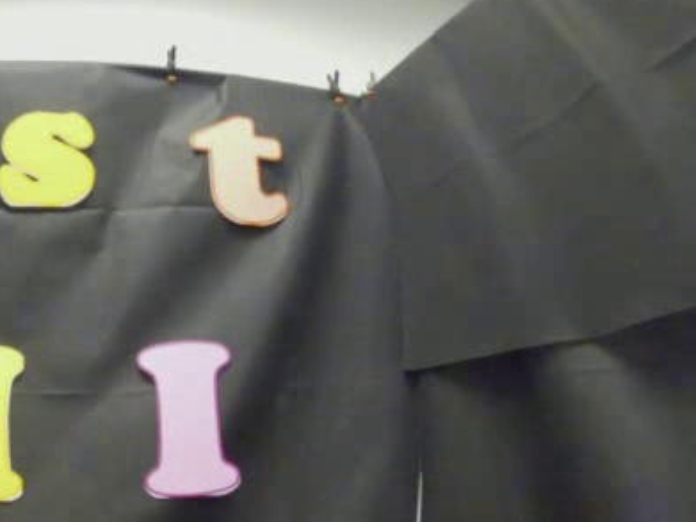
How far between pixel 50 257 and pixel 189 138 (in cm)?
44.0

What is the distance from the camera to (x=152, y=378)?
0.919m

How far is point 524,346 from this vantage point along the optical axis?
33.77 inches

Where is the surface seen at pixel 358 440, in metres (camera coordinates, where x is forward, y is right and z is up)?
(1.010, 0.033, -0.361)

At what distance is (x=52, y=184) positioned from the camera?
1029 millimetres

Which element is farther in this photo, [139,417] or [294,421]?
[294,421]

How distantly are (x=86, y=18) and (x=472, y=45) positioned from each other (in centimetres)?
102.7

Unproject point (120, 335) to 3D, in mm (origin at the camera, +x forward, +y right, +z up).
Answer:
(939, -400, -148)

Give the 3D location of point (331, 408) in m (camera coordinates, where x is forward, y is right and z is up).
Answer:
(1.023, -0.023, -0.299)

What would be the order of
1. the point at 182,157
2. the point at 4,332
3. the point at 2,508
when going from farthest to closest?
the point at 182,157, the point at 4,332, the point at 2,508

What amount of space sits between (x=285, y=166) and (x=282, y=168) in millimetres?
12

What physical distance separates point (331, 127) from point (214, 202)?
39.8cm

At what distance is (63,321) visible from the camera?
2.998ft

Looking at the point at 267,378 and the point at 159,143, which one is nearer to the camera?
the point at 267,378

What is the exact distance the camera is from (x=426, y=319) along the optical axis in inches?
42.62

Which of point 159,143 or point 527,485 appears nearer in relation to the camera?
point 527,485

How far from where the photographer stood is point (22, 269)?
36.28 inches

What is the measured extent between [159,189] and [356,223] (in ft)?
1.367

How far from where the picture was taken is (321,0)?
1.770m

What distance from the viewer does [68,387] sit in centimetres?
86.1

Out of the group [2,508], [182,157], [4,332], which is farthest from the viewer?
[182,157]

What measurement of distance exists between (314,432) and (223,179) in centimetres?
59.7

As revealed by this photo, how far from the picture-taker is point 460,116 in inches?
41.90
